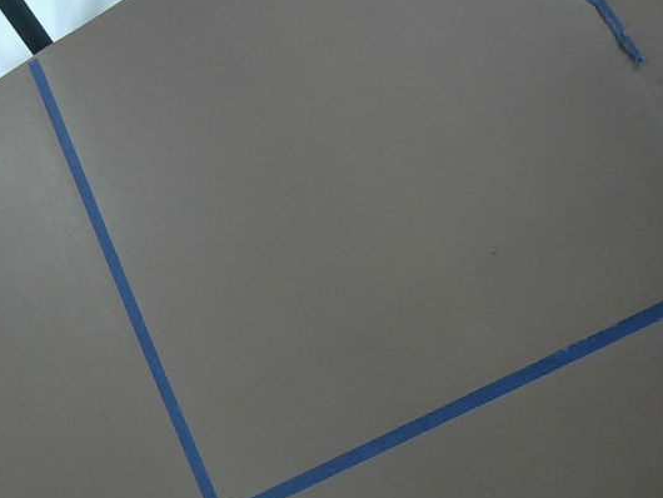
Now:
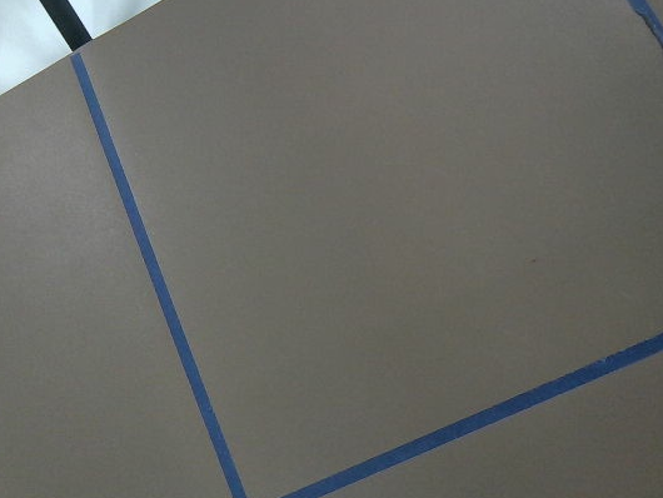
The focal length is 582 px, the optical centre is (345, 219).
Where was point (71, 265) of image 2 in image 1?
[36, 273]
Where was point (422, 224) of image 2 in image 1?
[383, 220]
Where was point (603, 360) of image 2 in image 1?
[565, 349]
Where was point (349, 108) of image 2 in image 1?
[308, 105]
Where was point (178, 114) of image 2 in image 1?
[138, 117]
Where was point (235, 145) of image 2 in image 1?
[196, 147]
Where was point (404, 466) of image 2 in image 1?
[372, 461]
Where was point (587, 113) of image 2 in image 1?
[543, 103]
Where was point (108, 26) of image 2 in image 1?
[69, 29]
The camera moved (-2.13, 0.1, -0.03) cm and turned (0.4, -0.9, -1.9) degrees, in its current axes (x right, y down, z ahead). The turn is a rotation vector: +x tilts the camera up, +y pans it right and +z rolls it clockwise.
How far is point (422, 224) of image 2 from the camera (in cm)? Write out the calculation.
Same point in image 1: (383, 220)
Lens distortion: small
Corrected for the turn = (383, 220) rotated by (-0.4, 0.9, 1.9) degrees = (392, 225)
Parallax in x = 392 - 422 = -30 px
Pixels from centre = 392 - 345 = 47 px
Depth = (focal length * move right - pixels from centre * move ahead) / parallax = (582 * (-2.13) - 47 * (-0.03)) / (-30) = (-1239.66 - (-1.41)) / (-30) = -1238.25 / (-30) = 41.3 cm
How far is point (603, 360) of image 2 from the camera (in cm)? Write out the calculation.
Same point in image 1: (565, 349)
Lens distortion: small
Corrected for the turn = (565, 349) rotated by (-0.4, 0.9, 1.9) degrees = (571, 362)
Parallax in x = 571 - 603 = -32 px
Pixels from centre = 571 - 345 = 226 px
Depth = (focal length * move right - pixels from centre * move ahead) / parallax = (582 * (-2.13) - 226 * (-0.03)) / (-32) = (-1239.66 - (-6.78)) / (-32) = -1232.88 / (-32) = 38.5 cm
